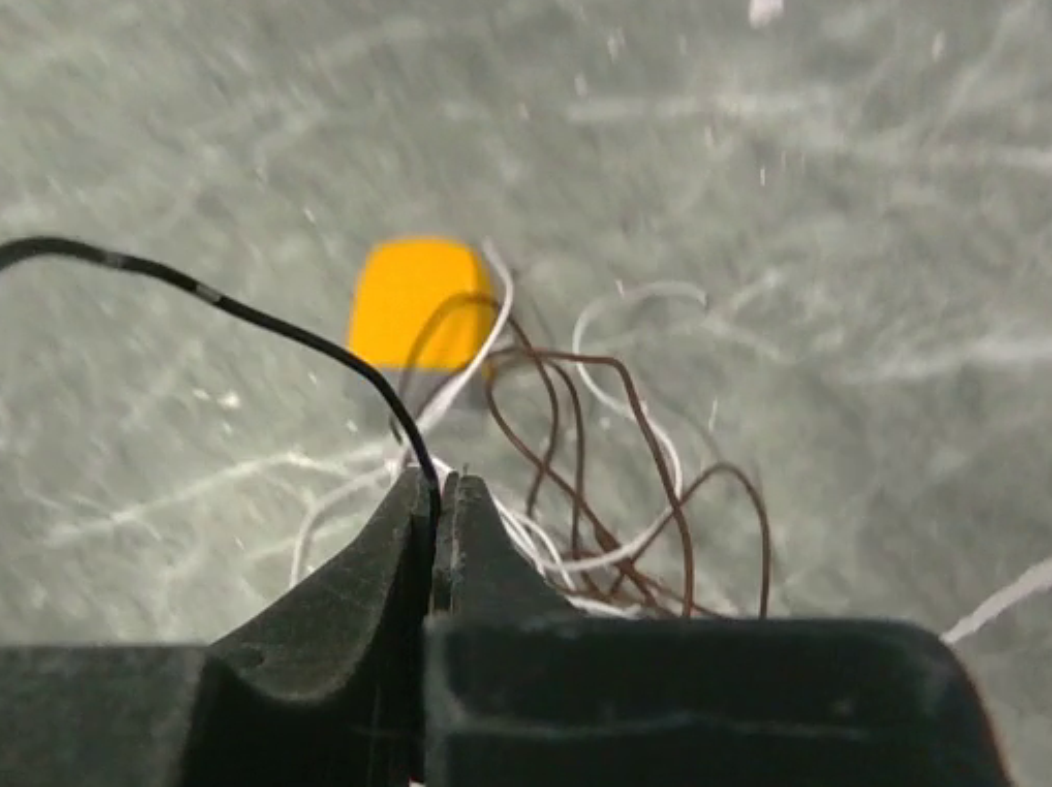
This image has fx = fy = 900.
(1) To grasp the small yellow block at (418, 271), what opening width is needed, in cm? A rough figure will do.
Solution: 4 centimeters
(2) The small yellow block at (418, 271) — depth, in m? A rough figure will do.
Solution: 0.28 meters
